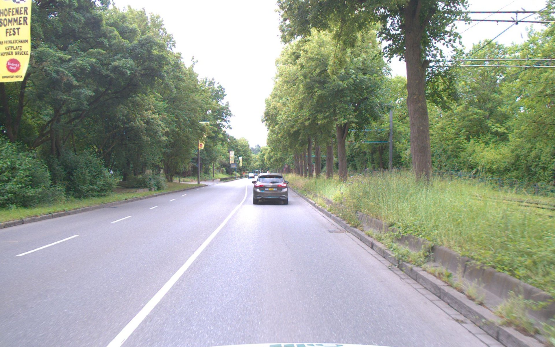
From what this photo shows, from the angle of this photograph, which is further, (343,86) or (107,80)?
(343,86)

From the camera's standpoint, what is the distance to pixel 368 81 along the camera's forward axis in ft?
89.2

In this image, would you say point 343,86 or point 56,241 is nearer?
point 56,241

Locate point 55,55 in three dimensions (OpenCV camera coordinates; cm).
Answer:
(-917, -444, 1886)

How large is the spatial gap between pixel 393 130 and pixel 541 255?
225ft

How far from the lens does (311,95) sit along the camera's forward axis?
3040 centimetres

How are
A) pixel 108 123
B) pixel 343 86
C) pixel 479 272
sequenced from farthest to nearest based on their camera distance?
pixel 108 123 → pixel 343 86 → pixel 479 272

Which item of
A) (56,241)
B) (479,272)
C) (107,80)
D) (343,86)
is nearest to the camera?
(479,272)

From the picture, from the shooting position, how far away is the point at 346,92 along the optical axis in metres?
26.8

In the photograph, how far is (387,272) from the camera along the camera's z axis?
24.0 ft

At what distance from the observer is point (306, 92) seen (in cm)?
2800

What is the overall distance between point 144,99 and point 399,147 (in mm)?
47288

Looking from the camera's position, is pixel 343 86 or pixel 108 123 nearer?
pixel 343 86

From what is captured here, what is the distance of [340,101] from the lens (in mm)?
26832

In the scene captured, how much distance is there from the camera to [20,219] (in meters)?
14.9

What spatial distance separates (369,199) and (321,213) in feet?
16.0

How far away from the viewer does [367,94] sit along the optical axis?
28.2m

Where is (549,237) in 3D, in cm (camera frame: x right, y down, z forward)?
(320, 76, 559)

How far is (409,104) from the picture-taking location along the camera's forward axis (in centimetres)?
1472

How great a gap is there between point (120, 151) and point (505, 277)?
107 ft

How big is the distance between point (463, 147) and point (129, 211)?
1405 inches

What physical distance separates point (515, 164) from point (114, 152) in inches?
1210

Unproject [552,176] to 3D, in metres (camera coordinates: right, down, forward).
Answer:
(17.68, 0.36, 30.47)
